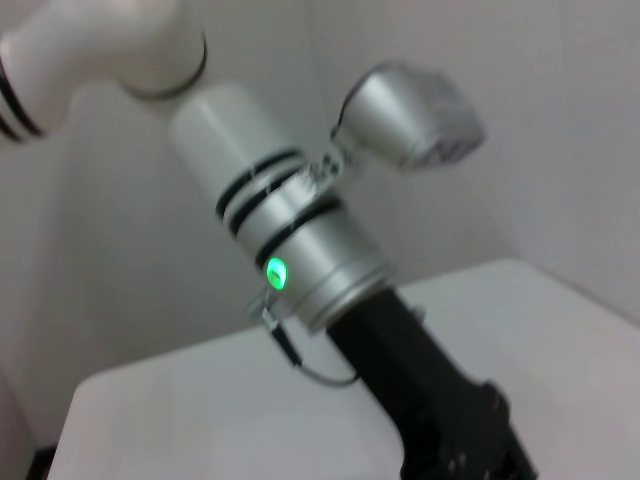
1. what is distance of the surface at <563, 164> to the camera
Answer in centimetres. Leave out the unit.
63.6
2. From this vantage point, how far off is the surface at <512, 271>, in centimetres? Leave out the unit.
75.3
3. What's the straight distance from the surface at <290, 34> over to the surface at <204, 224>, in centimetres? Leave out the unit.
37.2
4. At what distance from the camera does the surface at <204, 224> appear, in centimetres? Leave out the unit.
103.3
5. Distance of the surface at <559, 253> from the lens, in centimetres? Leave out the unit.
68.8
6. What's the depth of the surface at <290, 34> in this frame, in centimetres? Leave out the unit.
108.3
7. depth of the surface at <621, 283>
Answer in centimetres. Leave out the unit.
60.4
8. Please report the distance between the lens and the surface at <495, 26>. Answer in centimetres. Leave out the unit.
67.7
